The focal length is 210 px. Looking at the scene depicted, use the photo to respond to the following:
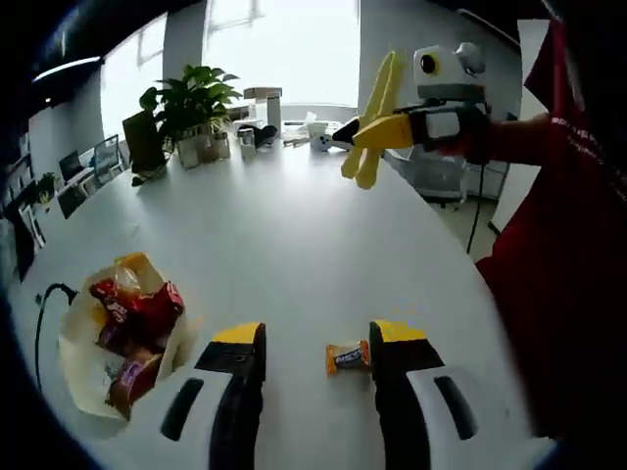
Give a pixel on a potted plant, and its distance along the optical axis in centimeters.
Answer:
(191,98), 45.6 centimeters

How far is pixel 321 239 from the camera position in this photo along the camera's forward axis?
0.28 meters

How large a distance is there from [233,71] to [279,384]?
97.91 inches

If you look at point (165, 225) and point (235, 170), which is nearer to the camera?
point (165, 225)

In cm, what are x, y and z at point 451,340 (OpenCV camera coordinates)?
(13.2, 10.8, 15.5)

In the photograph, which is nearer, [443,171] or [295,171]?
[295,171]

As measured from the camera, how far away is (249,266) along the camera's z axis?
0.23 metres

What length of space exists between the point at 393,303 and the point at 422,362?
0.458ft

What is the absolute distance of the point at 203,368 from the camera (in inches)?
2.42

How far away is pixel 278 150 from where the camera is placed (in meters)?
0.67

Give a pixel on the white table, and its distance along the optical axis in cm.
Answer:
[294, 235], 28.6 cm

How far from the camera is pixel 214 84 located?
52.1 cm

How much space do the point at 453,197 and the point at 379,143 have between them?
122.9cm

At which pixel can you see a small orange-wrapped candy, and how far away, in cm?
(347, 356), 14.4 cm

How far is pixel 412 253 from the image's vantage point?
0.863ft

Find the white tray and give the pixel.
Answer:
(78, 338)

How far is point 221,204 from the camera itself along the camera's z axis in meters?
0.35

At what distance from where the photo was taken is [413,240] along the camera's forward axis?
0.936 ft

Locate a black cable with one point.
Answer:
[42,302]

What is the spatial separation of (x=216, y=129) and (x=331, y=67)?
1784 millimetres

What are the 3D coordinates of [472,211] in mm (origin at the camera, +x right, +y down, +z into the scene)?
(1612, -220, 1727)

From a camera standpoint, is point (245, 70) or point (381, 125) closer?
point (381, 125)
